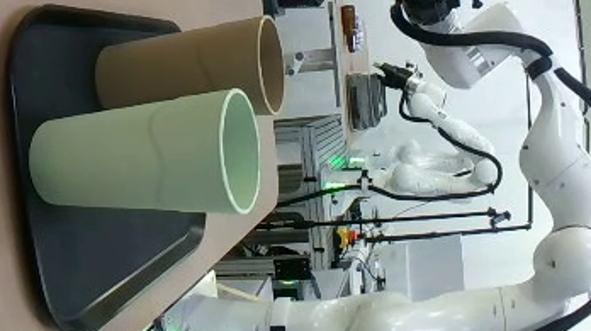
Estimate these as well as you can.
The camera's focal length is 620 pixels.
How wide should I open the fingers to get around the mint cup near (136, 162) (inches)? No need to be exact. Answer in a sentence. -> The mint cup near (136, 162) is approximately 3 in in width.
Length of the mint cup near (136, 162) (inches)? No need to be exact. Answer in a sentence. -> The actual length of the mint cup near (136, 162) is close to 7 in.
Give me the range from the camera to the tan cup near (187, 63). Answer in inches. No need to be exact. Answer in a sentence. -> Seen from the camera, the tan cup near (187, 63) lies at a depth of 20 in.
